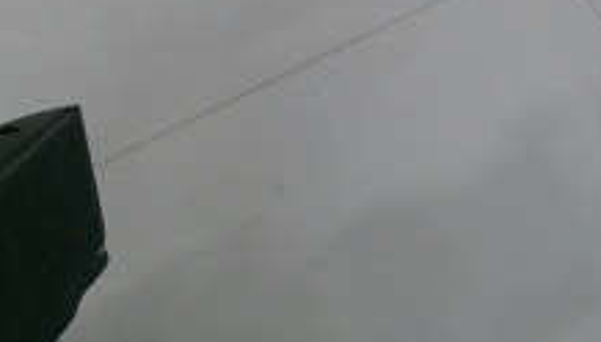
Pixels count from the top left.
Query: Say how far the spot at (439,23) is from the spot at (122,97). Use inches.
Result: 3.0
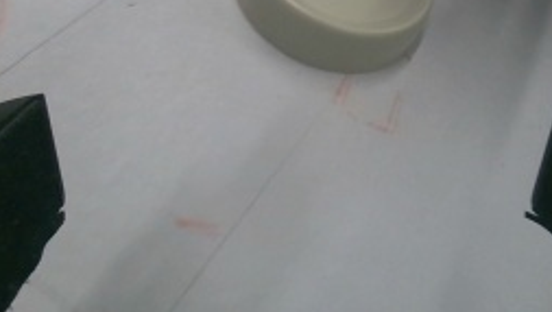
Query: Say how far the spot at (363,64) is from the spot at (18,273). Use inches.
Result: 5.9
